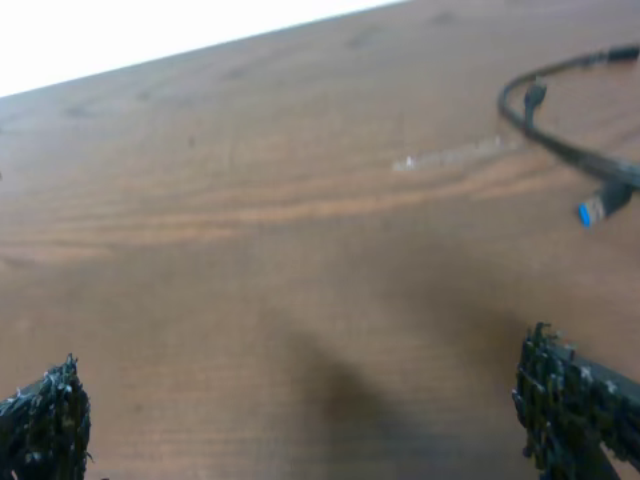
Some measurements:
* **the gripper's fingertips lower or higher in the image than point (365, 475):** higher
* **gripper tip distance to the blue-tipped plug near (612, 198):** 23.7 centimetres
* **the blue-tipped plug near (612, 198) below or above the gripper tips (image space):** above
